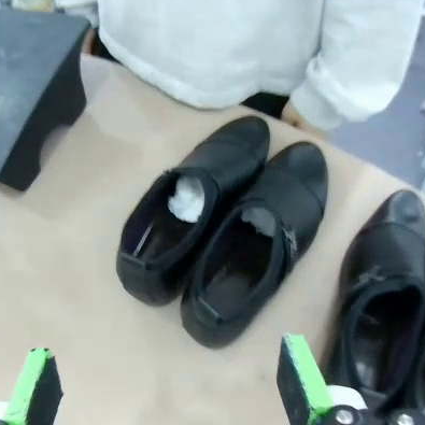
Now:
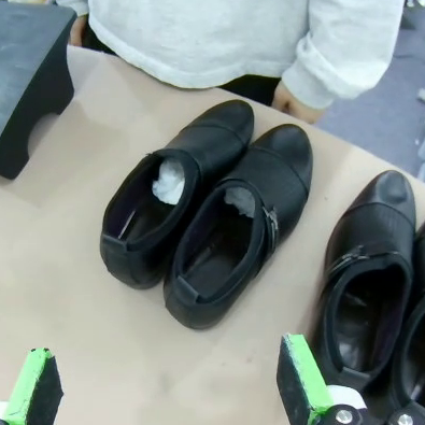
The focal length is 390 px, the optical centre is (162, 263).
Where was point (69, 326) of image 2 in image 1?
[82, 343]
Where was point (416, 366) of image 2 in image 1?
out of view
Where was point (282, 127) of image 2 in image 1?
[298, 145]
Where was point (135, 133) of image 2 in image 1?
[148, 147]
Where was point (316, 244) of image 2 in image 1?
[331, 263]
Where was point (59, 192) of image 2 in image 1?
[72, 205]
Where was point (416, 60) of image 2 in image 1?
[420, 71]
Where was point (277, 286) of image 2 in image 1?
[292, 305]
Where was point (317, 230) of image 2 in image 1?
[332, 249]
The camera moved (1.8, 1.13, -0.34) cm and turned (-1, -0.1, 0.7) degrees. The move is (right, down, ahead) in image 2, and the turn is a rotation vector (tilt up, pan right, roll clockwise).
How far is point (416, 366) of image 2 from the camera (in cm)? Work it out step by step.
In image 1: out of view, so can't triangulate
Depth by eye ≈ 31.4 cm
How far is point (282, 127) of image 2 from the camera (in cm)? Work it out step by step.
In image 1: (298, 145)
Lens distortion: too large to triangulate
Depth by eye ≈ 43.8 cm
